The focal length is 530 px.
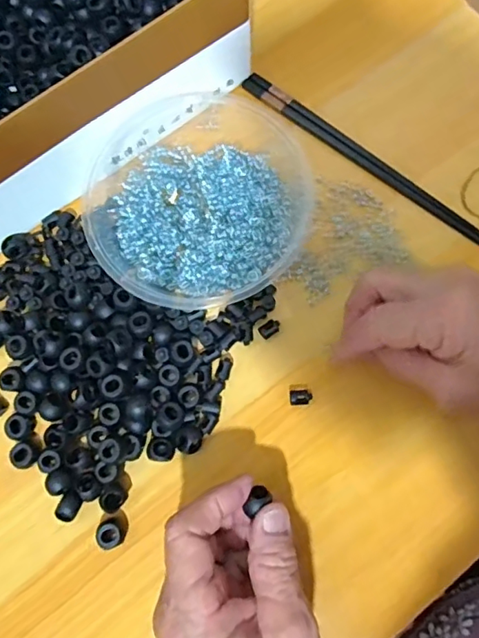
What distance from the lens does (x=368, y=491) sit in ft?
1.112

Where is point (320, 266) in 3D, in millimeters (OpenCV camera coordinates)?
(57, -38, 369)

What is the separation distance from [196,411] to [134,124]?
20.8cm

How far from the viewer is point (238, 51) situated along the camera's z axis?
380 millimetres

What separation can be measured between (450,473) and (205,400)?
0.525ft

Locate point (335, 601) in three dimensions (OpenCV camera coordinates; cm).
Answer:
(5.8, 16.8, 33.3)

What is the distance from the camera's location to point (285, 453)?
351 millimetres

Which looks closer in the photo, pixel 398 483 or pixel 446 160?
pixel 398 483

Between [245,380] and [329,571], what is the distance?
0.125 metres

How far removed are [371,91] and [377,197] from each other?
0.299ft

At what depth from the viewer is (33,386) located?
35.3cm

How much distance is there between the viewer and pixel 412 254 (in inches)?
14.52

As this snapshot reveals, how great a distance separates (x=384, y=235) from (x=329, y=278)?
5.1 centimetres

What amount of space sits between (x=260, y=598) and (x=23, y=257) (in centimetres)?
26.5

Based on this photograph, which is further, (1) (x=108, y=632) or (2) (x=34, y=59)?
(2) (x=34, y=59)

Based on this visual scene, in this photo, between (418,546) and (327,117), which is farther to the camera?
(327,117)

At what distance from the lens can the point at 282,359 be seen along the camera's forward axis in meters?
0.362

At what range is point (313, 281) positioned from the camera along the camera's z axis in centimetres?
36.7

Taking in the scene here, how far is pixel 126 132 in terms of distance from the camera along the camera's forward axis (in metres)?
0.373

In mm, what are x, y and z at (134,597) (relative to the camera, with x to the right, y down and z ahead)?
(-64, 171, 344)

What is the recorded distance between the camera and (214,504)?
29.0 cm
